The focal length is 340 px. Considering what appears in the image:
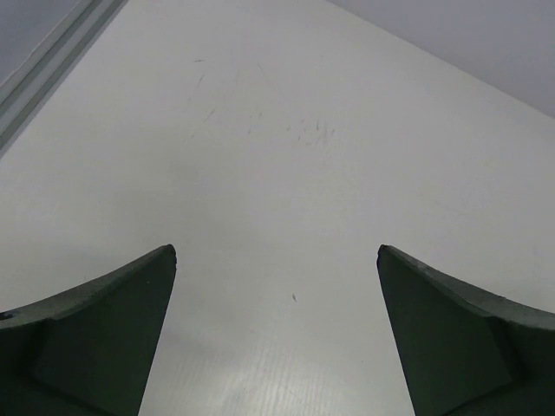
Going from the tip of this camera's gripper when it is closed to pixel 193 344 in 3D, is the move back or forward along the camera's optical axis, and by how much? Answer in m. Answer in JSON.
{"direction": "forward", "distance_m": 0.143}

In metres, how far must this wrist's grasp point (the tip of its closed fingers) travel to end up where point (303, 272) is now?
0.199

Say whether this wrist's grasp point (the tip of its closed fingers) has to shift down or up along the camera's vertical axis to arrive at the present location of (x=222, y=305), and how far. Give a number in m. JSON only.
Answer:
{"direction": "down", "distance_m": 0.069}

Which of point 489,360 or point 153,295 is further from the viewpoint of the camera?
point 153,295

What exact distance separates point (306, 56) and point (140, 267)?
407 millimetres

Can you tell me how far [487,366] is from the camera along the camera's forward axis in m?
0.072

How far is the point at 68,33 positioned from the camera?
0.386m

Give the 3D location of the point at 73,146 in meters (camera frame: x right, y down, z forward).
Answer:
(-0.192, -0.060, 0.325)

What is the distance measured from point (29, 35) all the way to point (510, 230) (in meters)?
0.628

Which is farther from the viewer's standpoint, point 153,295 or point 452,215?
point 452,215

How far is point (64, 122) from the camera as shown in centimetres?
33.1

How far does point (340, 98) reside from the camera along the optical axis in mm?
437

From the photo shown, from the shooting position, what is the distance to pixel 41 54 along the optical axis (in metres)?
0.369

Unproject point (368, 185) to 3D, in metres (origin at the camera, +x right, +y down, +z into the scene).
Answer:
(0.108, -0.029, 0.399)

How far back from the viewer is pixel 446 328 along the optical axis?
90 mm

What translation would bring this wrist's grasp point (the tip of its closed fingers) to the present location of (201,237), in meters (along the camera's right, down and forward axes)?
(-0.069, 0.008, 0.178)

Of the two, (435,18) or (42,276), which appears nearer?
(42,276)

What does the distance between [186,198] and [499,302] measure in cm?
29.1

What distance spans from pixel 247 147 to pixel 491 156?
13.63 inches

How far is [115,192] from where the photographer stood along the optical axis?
0.320 meters

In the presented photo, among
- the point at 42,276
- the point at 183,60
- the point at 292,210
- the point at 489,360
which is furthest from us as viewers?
the point at 183,60

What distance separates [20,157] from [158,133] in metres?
0.122

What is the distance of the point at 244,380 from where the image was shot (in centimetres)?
29.3

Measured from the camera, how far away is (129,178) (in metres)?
0.329

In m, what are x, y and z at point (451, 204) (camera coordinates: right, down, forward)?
(0.217, -0.006, 0.422)

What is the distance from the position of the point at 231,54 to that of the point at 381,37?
23.7 cm

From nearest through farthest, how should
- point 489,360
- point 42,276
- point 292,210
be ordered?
point 489,360
point 42,276
point 292,210
